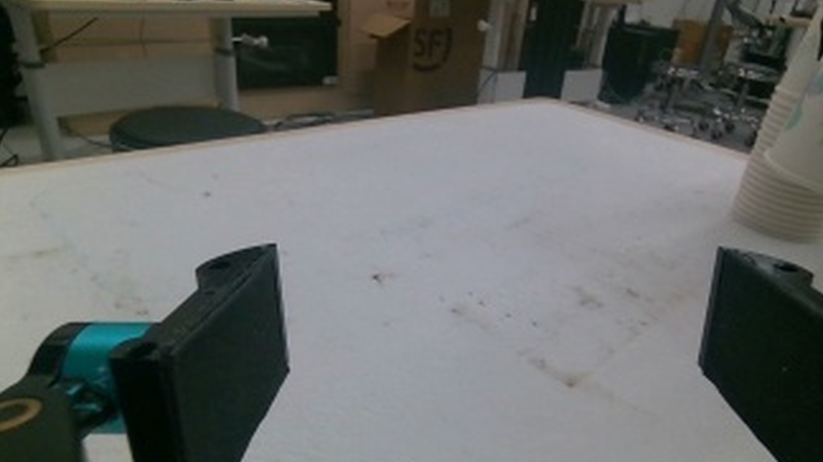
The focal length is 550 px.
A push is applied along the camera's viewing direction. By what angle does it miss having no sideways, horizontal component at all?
~65 deg

